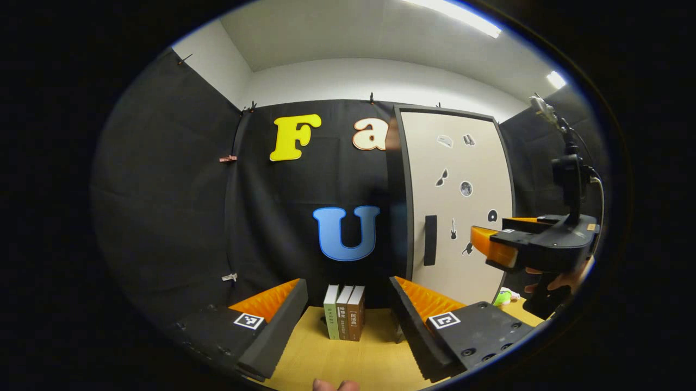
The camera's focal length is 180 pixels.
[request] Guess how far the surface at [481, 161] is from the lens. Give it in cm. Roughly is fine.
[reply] It's roughly 38 cm from the lens.
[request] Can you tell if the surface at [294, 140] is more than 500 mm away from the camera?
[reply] Yes
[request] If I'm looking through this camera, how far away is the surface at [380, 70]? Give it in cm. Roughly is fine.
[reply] That's 93 cm.
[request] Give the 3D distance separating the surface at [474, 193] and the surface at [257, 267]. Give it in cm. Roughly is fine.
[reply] It comes to 96 cm.
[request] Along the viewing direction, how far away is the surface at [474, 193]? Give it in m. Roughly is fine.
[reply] Roughly 0.38 m from the viewpoint.
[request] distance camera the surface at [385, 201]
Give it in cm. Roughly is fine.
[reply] It's roughly 82 cm from the lens.
